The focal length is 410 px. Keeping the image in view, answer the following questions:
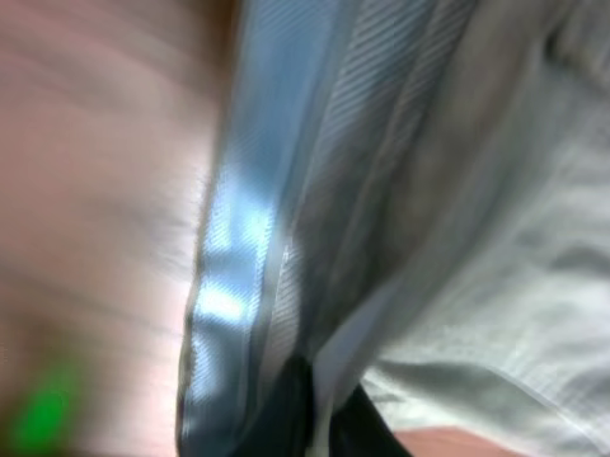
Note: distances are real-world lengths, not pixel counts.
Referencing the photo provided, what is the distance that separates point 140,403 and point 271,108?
0.132m

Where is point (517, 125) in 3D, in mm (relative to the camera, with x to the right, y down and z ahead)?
(56, -27, 107)

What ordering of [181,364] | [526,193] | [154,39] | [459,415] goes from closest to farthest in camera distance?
[154,39] < [526,193] < [181,364] < [459,415]

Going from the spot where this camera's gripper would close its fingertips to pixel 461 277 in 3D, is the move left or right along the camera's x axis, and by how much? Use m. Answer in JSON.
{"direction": "right", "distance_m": 0.051}

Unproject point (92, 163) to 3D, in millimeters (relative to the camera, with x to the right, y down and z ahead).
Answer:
(-52, -16, 102)

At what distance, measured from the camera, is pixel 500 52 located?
97 mm

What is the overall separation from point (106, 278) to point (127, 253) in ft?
0.042

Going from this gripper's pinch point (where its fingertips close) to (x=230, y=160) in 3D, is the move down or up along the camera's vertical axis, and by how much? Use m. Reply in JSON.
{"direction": "up", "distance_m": 0.051}

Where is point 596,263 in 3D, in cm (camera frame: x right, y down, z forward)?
(9.8, 1.2, 13.5)

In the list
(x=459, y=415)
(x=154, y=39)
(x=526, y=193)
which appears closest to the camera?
(x=154, y=39)

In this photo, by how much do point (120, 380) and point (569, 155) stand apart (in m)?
0.168

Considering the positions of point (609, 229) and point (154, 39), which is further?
point (609, 229)

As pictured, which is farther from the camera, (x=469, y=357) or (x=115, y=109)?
(x=469, y=357)

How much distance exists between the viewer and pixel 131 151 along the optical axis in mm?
101

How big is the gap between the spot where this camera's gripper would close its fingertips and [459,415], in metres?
0.117

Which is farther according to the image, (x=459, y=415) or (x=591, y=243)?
(x=459, y=415)

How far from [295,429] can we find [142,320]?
90 millimetres

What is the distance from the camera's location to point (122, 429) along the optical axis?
176 millimetres

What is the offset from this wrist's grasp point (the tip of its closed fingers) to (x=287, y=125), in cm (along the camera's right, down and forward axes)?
(-0.6, -5.9, 0.6)

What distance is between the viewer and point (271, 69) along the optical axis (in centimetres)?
9.2

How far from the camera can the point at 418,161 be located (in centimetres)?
11.3

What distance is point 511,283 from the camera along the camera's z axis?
13.9cm

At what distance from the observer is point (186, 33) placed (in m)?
0.086

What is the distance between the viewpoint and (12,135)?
0.097 m

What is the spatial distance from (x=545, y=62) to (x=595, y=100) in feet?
0.061

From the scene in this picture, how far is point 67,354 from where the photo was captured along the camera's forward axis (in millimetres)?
145
